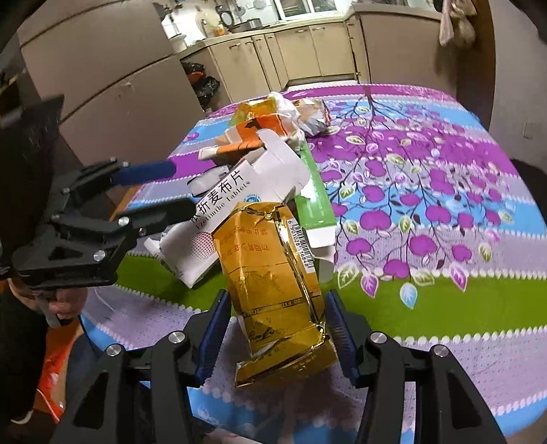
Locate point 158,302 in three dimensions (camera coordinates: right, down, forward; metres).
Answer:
(-0.123, 0.084, 0.204)

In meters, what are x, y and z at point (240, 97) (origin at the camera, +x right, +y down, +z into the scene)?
(-0.224, -0.835, 1.322)

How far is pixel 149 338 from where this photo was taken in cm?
17.8

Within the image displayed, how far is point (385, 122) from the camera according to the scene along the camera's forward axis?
11.88 inches

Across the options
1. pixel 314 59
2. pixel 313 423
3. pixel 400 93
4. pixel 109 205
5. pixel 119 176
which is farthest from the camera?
pixel 314 59

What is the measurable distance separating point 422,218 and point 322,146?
17.2 centimetres

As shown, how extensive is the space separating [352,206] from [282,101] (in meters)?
0.166

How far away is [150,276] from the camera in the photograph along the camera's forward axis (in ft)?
0.760

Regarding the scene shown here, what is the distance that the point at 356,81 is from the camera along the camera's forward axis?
6.475 feet

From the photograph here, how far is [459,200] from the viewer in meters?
0.174

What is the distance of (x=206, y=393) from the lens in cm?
13.2

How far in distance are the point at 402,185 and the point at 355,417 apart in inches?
8.66

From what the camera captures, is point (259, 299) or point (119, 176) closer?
point (259, 299)

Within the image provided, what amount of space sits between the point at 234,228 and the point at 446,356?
127 millimetres

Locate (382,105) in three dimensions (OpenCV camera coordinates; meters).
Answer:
(0.204, -0.226, 0.346)

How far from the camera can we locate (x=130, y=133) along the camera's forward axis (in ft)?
1.849

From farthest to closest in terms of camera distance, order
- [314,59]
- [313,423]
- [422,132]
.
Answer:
[314,59], [422,132], [313,423]

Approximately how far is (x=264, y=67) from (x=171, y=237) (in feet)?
6.728

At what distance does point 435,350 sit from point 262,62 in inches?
84.13

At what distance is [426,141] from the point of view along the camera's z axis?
247mm

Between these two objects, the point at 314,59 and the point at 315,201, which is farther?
the point at 314,59

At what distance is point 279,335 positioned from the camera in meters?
0.104

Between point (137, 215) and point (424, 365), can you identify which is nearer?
point (424, 365)
